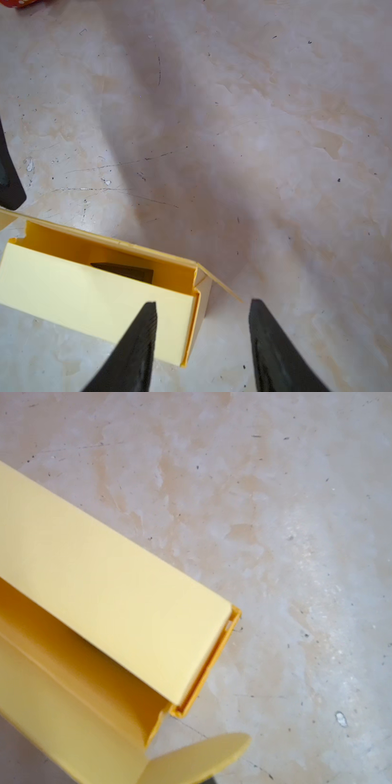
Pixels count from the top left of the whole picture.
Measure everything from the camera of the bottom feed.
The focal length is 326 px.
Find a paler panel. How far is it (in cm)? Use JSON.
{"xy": [63, 571], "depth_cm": 12.4}
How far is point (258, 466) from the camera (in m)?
0.242
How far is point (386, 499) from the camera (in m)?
0.225
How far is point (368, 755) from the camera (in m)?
0.187
